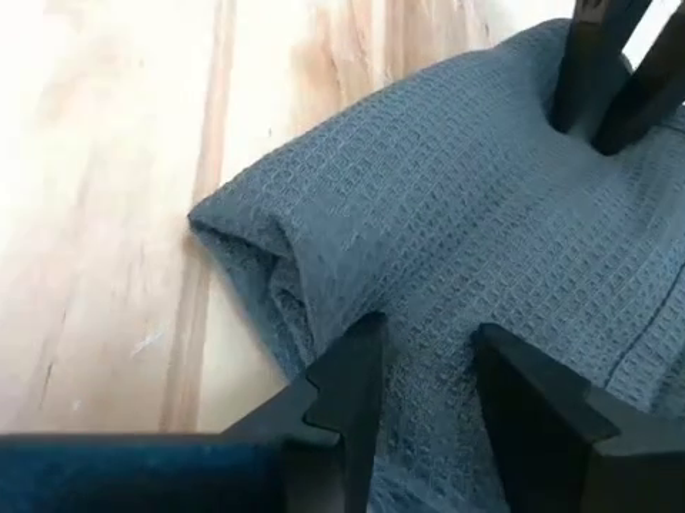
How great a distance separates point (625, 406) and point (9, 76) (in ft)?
0.462

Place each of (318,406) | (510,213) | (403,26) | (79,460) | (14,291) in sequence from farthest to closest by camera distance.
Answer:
(403,26) → (510,213) → (14,291) → (318,406) → (79,460)

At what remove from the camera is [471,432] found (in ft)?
0.332

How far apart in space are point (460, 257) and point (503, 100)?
0.193 feet

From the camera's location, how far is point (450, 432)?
0.102 metres

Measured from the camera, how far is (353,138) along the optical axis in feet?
0.377

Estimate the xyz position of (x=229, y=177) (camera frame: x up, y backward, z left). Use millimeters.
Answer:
(21, -126, 30)

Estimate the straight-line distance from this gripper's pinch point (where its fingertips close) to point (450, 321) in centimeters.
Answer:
0.6

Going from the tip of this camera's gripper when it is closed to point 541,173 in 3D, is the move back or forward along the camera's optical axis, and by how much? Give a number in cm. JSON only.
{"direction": "forward", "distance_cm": 3.0}

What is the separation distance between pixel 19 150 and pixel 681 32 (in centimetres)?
19.6

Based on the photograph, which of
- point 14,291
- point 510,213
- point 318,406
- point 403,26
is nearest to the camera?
point 318,406

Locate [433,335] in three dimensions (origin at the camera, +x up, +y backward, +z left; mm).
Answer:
(-19, -107, -21)

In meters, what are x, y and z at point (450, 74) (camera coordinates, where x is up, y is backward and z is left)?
(0.054, -0.134, -0.032)

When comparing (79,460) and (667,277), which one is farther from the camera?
(667,277)

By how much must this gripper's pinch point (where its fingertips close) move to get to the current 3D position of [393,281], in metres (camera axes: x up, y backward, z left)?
(0.013, -0.004, 0.009)

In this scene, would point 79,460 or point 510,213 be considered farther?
point 510,213

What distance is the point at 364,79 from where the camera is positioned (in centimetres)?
15.6

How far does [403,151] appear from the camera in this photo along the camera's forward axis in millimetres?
118

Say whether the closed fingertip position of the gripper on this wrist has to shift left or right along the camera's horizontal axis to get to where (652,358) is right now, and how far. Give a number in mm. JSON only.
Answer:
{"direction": "right", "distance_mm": 57}

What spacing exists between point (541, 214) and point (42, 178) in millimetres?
124

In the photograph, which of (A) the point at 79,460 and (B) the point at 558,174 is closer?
(A) the point at 79,460

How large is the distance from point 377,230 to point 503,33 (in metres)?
0.140

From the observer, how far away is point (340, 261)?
10.6cm

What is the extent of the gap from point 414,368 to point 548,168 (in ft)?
0.263

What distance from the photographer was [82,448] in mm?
36

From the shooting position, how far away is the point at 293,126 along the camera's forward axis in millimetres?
139

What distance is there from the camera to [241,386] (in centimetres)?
11.2
